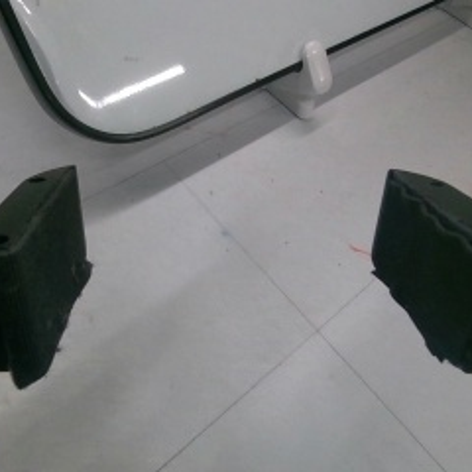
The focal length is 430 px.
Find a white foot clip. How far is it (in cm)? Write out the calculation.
Location: (307, 83)
Edge pixels: (286, 104), (327, 59)
Size in pixels = sqrt((327 - 286)**2 + (104 - 59)**2) = 61 px
Physical size ~ 2.8 cm
Distance = focal length * physical size / size in pixels = 430 * 2.8 / 61 = 19.7 cm
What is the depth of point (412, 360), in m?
0.152
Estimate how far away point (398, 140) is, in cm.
21.1
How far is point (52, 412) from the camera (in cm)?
12.6
